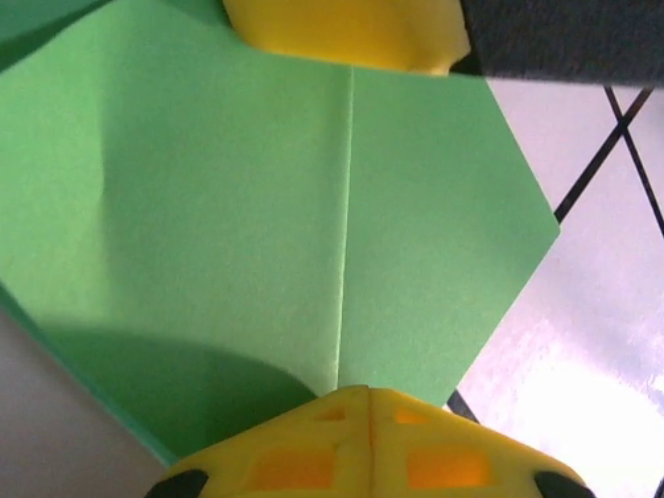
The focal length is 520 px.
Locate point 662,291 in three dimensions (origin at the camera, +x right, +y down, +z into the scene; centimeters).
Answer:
(10.7, 1.4, 16.5)

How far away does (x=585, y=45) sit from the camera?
56 millimetres

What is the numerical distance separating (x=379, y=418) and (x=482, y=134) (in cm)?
7.0

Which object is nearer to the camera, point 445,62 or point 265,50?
point 445,62

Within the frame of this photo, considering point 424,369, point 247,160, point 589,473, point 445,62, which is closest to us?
point 445,62

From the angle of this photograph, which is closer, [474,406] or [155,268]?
[155,268]

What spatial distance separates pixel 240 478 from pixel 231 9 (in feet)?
0.22

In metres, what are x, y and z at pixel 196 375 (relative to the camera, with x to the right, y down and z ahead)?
(-0.021, 0.019, 0.081)

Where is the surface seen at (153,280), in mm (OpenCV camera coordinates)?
(-26, 5, 77)

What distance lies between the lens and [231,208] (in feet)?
0.27

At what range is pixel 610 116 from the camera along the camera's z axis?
14.7cm

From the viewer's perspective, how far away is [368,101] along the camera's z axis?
99mm

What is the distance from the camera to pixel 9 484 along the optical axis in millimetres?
69

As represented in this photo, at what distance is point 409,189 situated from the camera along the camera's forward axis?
0.10 meters

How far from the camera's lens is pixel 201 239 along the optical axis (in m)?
0.08

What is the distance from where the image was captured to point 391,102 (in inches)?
4.02

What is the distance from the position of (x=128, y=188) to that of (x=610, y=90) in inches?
5.41

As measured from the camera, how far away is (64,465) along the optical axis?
72 mm

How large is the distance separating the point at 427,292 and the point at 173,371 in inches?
2.07

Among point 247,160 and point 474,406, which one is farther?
point 474,406

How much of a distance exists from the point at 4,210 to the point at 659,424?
0.19 meters

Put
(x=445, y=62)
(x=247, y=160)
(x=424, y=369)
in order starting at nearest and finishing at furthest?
1. (x=445, y=62)
2. (x=247, y=160)
3. (x=424, y=369)

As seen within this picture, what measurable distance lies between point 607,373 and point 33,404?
0.465ft
